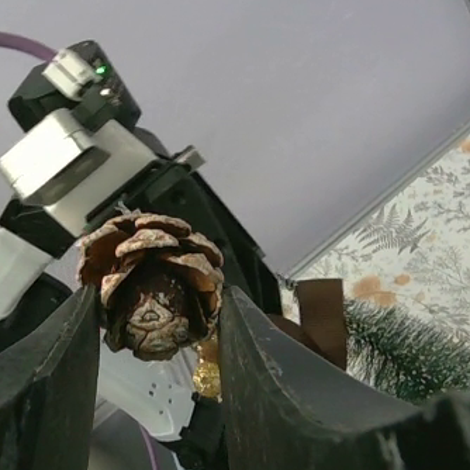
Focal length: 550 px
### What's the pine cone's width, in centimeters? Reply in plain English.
Best guess: 3.3 cm.

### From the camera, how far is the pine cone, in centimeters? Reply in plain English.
13.5 cm.

